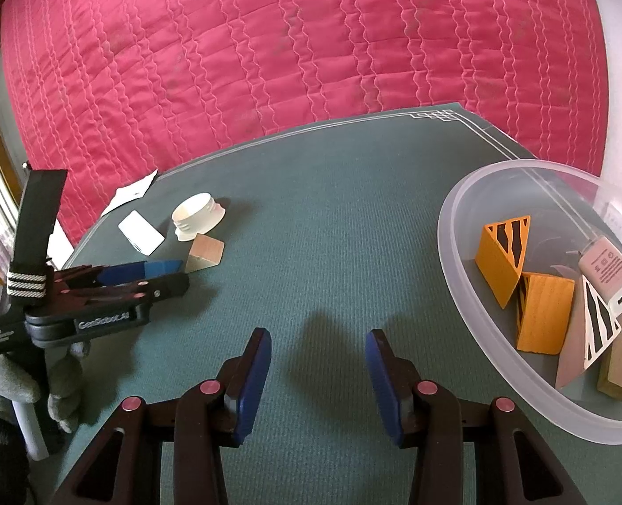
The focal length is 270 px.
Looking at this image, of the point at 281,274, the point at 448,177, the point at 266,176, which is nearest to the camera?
the point at 281,274

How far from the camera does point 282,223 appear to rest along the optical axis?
248 millimetres

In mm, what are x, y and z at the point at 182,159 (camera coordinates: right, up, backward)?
(-284, 206, -528)

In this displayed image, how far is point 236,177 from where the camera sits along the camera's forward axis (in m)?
0.37

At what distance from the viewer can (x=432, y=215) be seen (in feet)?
0.67

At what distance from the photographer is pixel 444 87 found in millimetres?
397

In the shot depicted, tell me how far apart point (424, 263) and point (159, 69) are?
0.59m

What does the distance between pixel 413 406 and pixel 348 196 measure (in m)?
0.21

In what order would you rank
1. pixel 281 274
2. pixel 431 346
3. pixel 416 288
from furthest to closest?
pixel 281 274, pixel 416 288, pixel 431 346

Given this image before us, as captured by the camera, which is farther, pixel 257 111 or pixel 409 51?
pixel 257 111

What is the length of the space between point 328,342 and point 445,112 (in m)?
0.45

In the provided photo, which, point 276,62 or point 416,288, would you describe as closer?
point 416,288

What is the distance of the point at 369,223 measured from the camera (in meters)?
0.22

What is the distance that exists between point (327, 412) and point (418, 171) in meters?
0.24

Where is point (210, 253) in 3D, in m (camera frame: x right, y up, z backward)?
(-0.089, 0.000, -0.231)

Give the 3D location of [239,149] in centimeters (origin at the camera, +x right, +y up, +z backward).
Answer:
(-13.5, 19.5, -47.5)

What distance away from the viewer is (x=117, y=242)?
34.3 centimetres

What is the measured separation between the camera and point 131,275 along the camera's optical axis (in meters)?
0.22

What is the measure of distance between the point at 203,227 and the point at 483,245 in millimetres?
257

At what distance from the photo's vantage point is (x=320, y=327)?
0.16 meters

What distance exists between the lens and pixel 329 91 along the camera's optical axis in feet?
1.43

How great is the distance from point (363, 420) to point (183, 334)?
0.14m

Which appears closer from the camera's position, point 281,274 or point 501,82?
point 281,274
